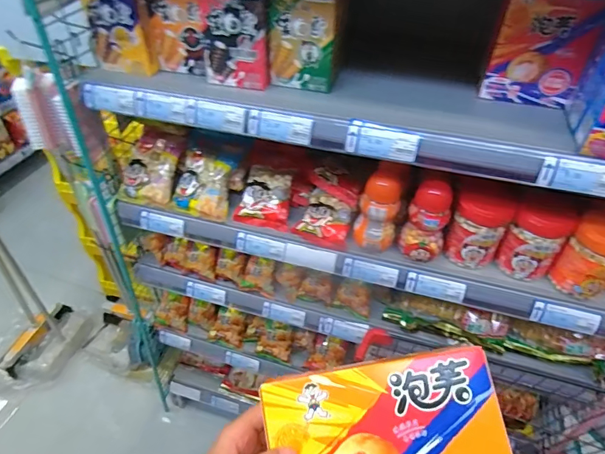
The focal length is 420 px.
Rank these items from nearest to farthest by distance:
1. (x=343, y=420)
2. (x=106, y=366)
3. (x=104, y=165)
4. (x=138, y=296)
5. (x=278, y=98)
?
(x=343, y=420) < (x=278, y=98) < (x=104, y=165) < (x=138, y=296) < (x=106, y=366)

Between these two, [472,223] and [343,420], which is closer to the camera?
[343,420]

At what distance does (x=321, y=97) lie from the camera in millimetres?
653

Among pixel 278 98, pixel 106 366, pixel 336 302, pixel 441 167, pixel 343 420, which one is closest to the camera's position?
pixel 343 420

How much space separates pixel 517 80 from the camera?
62.0 centimetres

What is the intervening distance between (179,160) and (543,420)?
95.7 centimetres

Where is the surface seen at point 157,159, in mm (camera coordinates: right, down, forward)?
(-291, -136, 826)

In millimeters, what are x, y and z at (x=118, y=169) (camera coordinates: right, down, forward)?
(-380, -118, 846)

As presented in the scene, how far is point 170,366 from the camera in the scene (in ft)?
5.07

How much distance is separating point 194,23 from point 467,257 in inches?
22.64

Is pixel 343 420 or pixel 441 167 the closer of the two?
pixel 343 420

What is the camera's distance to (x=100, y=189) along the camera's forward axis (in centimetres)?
80.8

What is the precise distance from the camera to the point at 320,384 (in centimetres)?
30.2

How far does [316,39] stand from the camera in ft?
1.96

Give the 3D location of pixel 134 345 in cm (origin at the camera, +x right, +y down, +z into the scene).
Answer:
(-49.7, 34.8, 121.5)

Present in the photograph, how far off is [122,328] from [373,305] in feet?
3.84

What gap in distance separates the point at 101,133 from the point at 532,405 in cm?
106.5

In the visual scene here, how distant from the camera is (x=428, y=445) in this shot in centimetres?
29.2

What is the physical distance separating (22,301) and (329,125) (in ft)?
4.77

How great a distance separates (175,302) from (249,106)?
690 millimetres

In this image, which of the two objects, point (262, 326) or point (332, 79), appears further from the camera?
point (262, 326)

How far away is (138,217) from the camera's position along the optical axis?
32.44 inches

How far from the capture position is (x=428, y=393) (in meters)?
0.30
